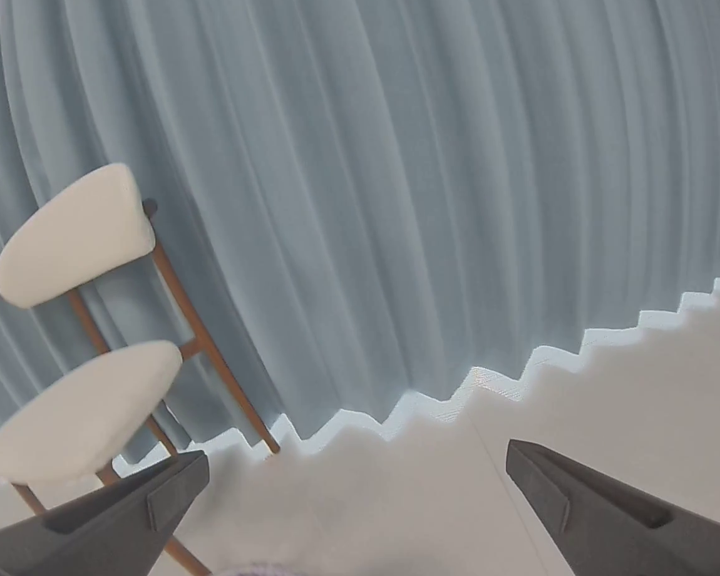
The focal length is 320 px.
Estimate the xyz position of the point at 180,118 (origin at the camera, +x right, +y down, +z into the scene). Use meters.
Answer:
(-0.342, -0.325, 0.530)

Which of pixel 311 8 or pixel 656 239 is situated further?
pixel 656 239

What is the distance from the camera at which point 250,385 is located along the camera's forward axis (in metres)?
0.817

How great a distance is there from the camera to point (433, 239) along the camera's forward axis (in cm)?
66.9

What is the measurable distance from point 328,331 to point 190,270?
1.146 feet

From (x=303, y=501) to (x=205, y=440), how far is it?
0.408 meters

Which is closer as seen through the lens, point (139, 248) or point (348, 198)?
point (139, 248)

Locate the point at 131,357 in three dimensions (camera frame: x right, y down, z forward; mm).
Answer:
(-443, 132, 540)

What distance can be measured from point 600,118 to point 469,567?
0.964m

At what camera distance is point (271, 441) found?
81.0cm

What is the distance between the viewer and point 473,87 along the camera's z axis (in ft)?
1.819

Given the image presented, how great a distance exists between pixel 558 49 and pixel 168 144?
84.1 centimetres

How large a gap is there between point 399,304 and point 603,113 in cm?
67.0

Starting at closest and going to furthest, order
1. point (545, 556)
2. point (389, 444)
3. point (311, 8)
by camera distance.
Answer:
1. point (545, 556)
2. point (311, 8)
3. point (389, 444)

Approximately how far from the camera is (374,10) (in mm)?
500

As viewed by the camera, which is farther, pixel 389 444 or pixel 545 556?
pixel 389 444

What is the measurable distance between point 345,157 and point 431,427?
668mm

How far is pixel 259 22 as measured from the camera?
47.3 centimetres

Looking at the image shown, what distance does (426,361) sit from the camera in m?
0.772

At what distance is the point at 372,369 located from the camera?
0.744 metres

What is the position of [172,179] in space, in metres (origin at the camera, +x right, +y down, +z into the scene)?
(-0.418, -0.243, 0.644)

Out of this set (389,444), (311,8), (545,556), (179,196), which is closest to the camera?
(545,556)

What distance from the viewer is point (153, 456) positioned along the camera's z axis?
862 millimetres
